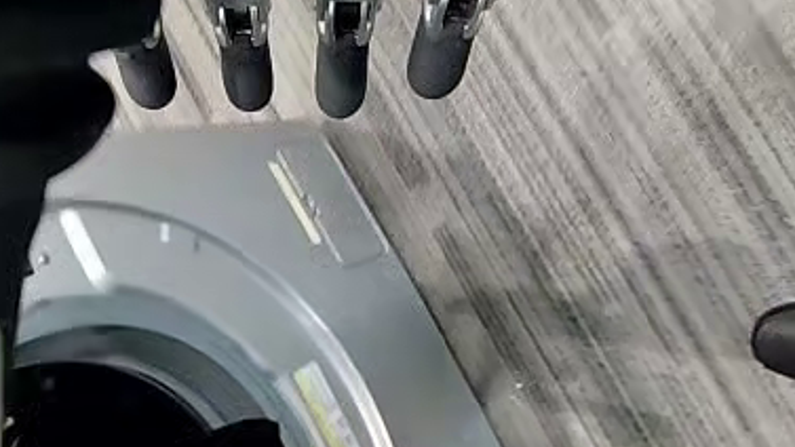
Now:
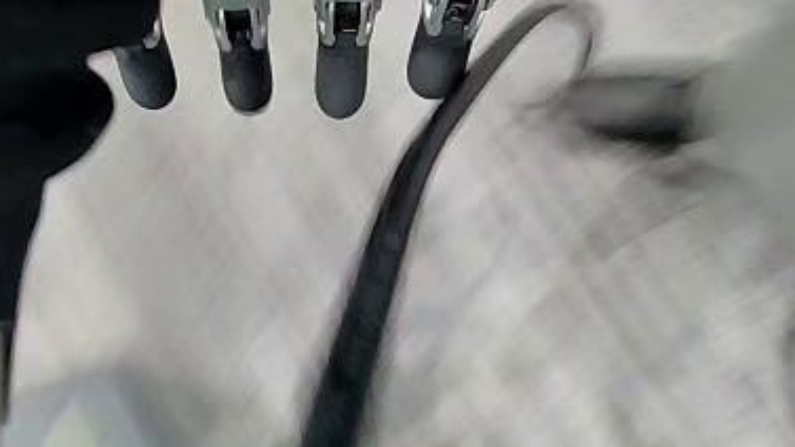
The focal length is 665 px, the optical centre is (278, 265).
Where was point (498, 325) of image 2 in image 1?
[776, 48]
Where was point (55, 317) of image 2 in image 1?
hidden
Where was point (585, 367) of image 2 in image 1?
out of view
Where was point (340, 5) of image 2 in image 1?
on the gripper
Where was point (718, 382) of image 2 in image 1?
out of view
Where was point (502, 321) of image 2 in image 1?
[782, 42]
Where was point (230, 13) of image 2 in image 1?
on the gripper
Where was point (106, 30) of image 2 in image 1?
on the gripper
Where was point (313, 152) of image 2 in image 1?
out of view
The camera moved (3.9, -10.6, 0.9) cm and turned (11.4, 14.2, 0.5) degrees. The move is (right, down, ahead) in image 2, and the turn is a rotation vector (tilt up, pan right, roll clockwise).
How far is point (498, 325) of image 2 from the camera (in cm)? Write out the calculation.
Same point in image 1: (776, 48)
Lens distortion: small
With the camera's turn undone = (776, 48) rotated by (-11.4, -14.2, -0.5) degrees = (541, 203)
Shift in y = 203 - 325 = -122 px
Pixels from centre = 203 - 265 = -62 px
Depth = (focal length × move down - pixels from centre × move ahead) / shift = (665 × (-10.6) - (-62) × 0.9) / (-122) = (-7049 - (-55.8)) / (-122) = -6993.2 / (-122) = 57.3 cm
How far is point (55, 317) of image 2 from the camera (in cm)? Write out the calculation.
Same point in image 1: hidden, so can't triangulate
Estimated depth ≈ 75.5 cm
